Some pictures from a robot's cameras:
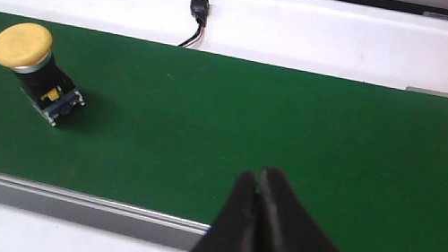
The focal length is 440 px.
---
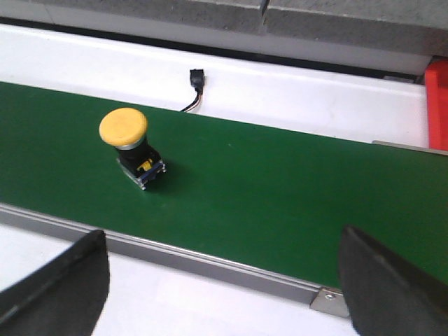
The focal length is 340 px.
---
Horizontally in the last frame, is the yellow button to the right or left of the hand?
left
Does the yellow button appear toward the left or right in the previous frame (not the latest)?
left
